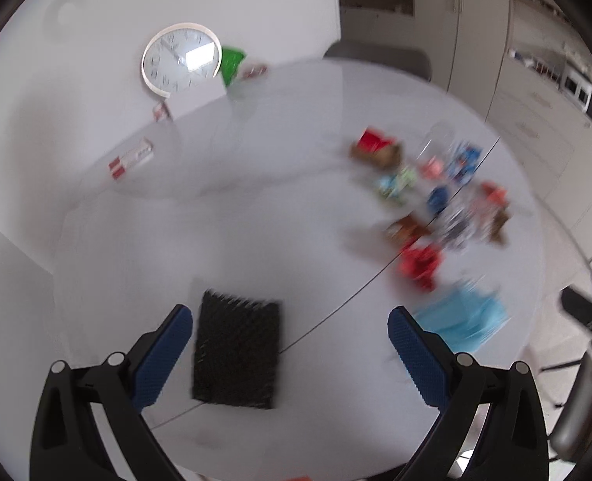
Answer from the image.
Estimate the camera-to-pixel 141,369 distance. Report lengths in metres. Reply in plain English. The depth is 0.059 m.
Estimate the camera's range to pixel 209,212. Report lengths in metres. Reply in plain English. Estimated at 0.376 m.
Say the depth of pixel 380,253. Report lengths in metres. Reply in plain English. Roughly 0.305 m from the viewpoint.
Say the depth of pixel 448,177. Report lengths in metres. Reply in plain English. The depth is 0.371 m.
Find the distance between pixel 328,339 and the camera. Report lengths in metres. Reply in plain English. I'd say 0.253 m.
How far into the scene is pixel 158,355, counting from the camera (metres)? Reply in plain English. 0.072 m, roughly.
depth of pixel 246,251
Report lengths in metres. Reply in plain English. 0.328 m or so.
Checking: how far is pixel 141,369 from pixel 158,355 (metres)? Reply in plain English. It comes to 0.013 m.
